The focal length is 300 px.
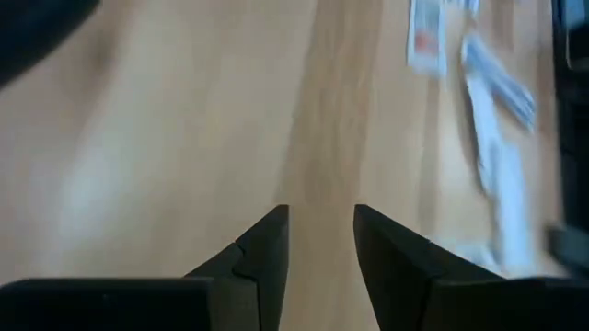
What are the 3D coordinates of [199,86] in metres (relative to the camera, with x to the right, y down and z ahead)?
(-0.048, -0.040, 0.146)

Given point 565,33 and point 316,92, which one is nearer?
point 316,92

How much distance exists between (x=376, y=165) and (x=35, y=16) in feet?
0.586

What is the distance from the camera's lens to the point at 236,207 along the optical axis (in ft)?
0.472

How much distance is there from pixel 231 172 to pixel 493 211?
0.186 m

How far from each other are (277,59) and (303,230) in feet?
0.309

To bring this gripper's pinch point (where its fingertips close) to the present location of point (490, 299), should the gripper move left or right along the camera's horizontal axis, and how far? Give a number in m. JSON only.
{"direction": "right", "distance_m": 0.017}

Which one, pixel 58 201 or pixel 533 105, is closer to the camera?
pixel 58 201

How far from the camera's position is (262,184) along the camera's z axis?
0.494 feet

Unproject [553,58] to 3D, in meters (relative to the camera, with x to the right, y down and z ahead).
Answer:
(0.237, -0.102, 0.272)

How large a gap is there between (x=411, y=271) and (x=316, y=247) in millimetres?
96

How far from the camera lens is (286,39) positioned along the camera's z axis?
16.9cm

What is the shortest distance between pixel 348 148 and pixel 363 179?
0.067 feet

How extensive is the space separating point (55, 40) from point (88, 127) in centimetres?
4.0

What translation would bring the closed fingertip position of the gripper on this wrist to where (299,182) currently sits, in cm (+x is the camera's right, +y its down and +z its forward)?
(-0.9, -1.2, 4.9)

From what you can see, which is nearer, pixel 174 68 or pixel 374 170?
pixel 174 68

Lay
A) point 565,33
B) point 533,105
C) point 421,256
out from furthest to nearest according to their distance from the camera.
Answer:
point 565,33 → point 533,105 → point 421,256

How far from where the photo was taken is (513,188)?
0.711 feet

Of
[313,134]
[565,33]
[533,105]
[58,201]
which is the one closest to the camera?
[58,201]

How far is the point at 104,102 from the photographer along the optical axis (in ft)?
0.425

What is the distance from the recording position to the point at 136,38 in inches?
5.46

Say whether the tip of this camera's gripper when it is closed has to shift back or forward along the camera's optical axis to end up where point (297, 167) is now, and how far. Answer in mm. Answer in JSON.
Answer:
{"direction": "forward", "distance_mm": 50}

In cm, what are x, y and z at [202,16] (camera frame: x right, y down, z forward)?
(-4.9, -7.8, 15.2)

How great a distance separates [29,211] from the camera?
114mm

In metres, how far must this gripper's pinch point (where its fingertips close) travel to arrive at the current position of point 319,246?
0.052

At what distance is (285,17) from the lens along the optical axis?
171mm

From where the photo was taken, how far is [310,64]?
172 mm
